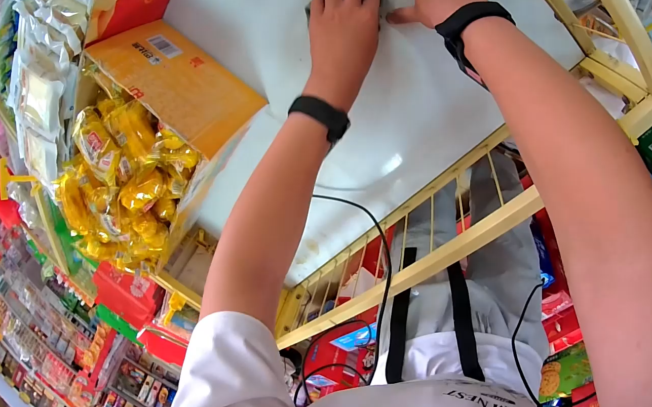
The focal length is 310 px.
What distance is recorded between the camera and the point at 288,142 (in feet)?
0.92

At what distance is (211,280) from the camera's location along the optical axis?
0.905 feet

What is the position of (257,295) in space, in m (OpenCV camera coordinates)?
(-0.061, 0.080, 0.260)

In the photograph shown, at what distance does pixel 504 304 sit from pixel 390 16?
0.51m

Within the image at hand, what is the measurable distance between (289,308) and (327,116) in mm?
578

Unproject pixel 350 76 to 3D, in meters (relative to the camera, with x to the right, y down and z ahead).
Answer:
(0.024, -0.139, 0.322)

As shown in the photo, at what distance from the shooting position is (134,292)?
0.70m

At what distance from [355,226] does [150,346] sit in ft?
1.83

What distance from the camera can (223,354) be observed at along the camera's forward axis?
0.21 meters

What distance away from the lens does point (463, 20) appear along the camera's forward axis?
199 mm

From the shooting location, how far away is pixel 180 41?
1.364ft

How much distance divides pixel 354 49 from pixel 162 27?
35.0 cm

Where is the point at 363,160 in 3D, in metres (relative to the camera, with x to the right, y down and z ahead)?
(0.059, -0.069, 0.497)

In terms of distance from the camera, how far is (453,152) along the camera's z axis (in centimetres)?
44.5

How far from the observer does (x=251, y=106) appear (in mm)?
460

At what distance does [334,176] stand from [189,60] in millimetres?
312

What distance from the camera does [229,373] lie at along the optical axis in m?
0.20
